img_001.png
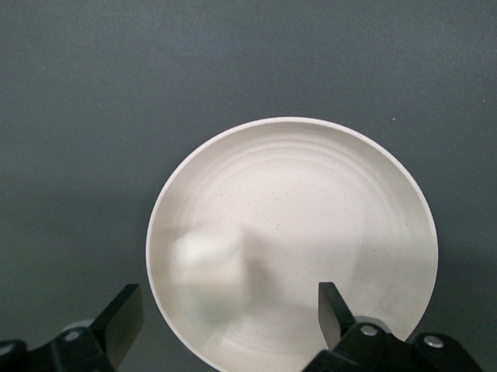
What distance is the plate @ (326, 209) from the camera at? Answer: 22 cm
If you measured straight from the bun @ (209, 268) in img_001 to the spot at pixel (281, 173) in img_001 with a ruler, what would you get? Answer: 9 cm
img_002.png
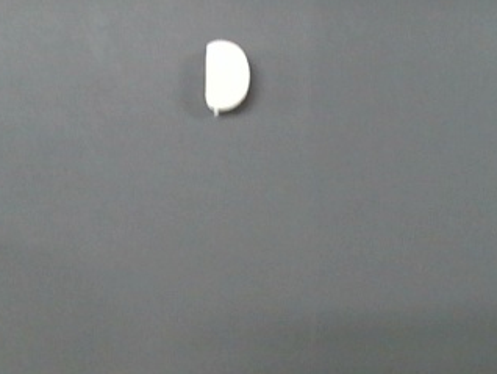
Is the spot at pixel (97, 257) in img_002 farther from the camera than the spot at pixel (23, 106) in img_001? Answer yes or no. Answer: yes
